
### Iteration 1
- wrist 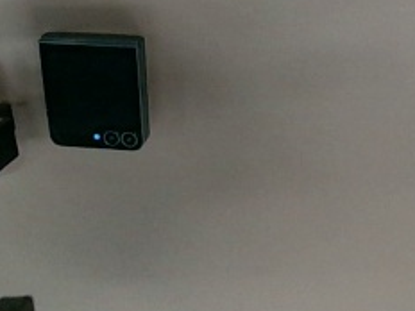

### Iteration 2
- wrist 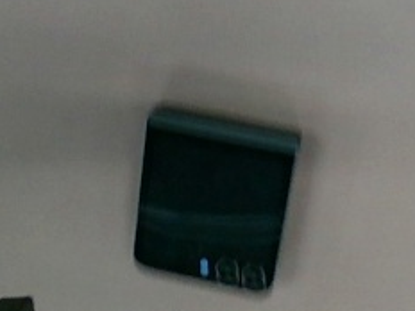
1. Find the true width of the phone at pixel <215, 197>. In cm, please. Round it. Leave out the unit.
7
